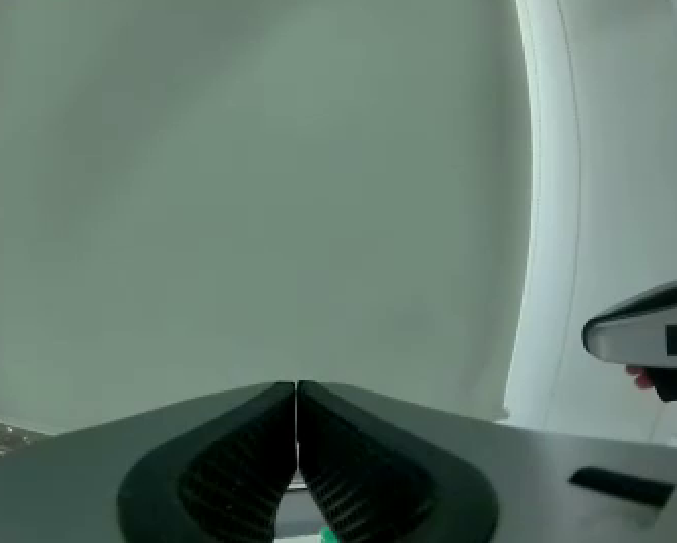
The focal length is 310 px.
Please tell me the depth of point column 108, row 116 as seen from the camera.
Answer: ~0.228 m
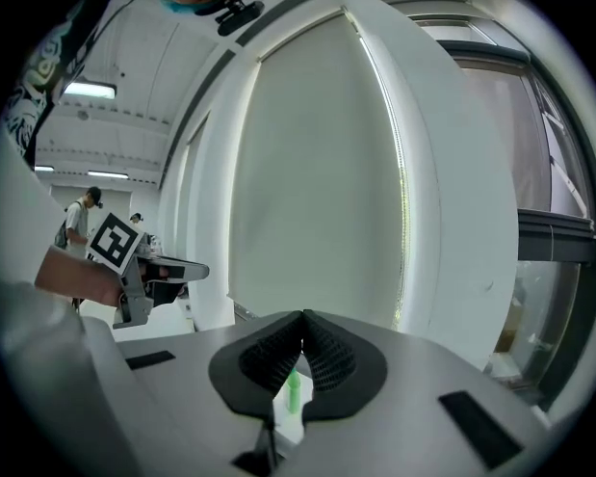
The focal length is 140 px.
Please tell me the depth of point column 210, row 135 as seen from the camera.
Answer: ~0.657 m
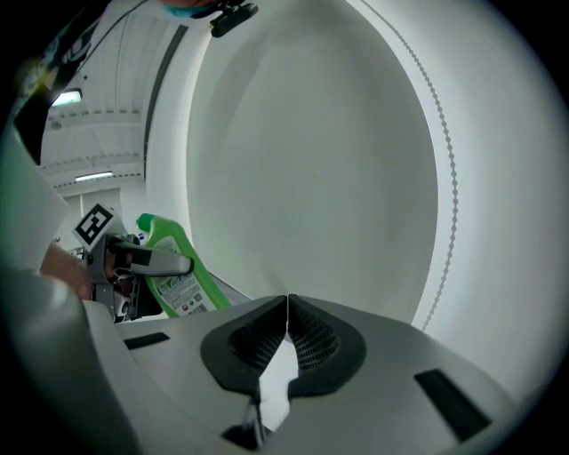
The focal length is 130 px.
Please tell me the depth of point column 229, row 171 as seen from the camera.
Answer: ~0.318 m
